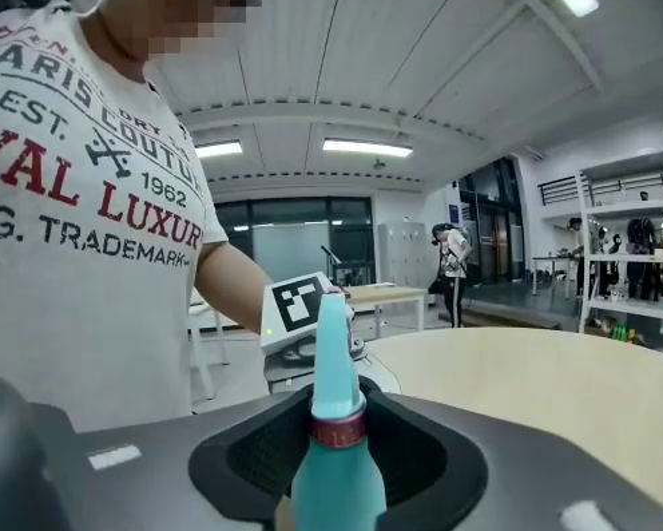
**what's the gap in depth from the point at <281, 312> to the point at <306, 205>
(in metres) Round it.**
Roughly 4.1 meters.

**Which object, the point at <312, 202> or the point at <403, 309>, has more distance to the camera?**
Probably the point at <312, 202>.

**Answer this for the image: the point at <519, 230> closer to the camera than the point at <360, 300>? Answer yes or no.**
No.

